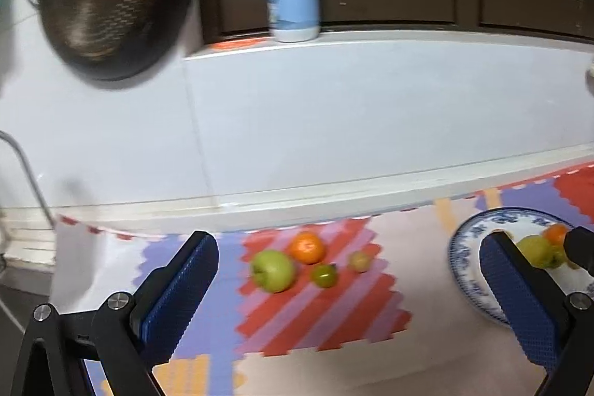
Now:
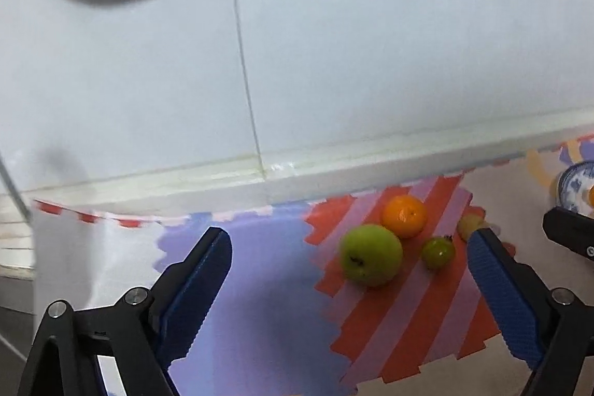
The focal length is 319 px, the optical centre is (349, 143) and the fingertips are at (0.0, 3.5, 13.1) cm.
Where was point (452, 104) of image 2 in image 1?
[360, 161]
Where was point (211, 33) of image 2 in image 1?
[174, 113]
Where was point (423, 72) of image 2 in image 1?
[331, 138]
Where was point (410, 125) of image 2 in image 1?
[329, 177]
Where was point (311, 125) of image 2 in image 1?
[247, 177]
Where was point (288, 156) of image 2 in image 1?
[233, 198]
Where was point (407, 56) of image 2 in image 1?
[317, 126]
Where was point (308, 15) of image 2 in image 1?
[238, 101]
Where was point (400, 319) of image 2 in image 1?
[286, 317]
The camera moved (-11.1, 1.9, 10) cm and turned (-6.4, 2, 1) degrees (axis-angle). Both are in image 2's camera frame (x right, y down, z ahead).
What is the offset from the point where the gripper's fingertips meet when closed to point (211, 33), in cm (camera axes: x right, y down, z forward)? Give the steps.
Same point in image 1: (174, 113)
Lens distortion: too large to triangulate
Estimated depth ~ 23.1 cm
Right of the camera ~ -11.2 cm
Down from the camera ~ -8.9 cm
Offset = (right, down, depth) - fingertips = (-11.2, -8.9, 23.1) - (0.0, 3.5, 13.1) = (-11.2, -12.4, 10.0) cm
If I closed now, would that point be between the fingertips? no
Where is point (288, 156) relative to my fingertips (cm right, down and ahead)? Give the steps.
Same point in image 1: (233, 198)
Lens distortion: too large to triangulate
Estimated depth ~ 30.7 cm
Right of the camera = (x - centre x) * depth / focal length = (288 - 349) * 30.7 / 319 = -5.9 cm
Down from the camera = (y - centre y) * depth / focal length = (156 - 143) * 30.7 / 319 = 1.3 cm
Offset = (right, down, depth) - fingertips = (-5.9, 1.3, 30.7) - (0.0, 3.5, 13.1) = (-5.9, -2.2, 17.6) cm
If I closed now, would that point be between the fingertips? no
